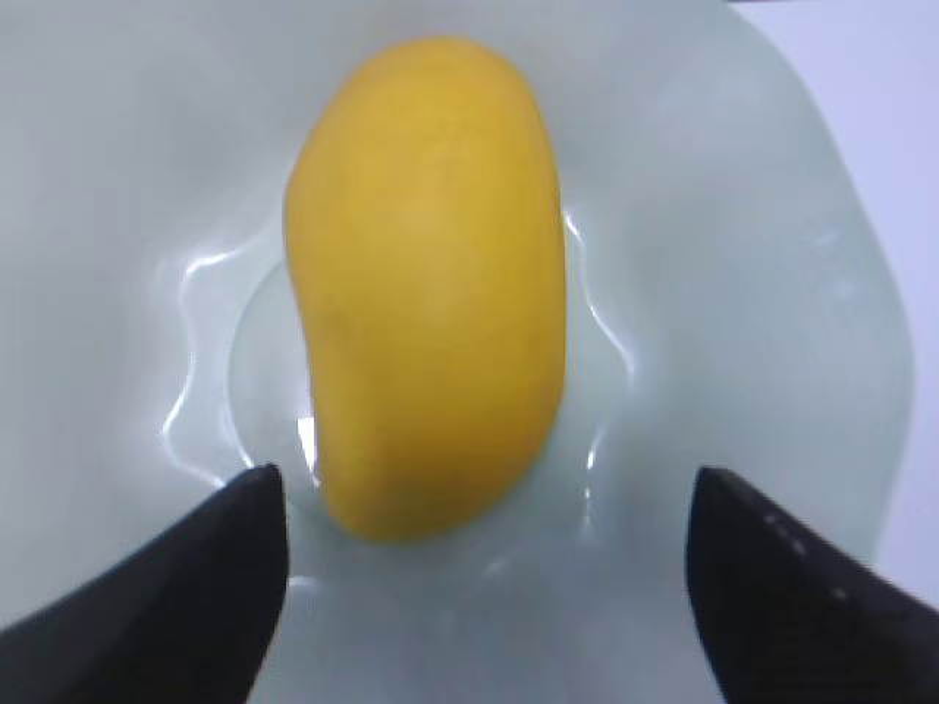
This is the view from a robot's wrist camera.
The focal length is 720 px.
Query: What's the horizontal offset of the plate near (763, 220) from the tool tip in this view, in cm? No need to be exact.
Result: right 6 cm
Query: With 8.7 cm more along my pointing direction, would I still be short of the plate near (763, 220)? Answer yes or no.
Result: no
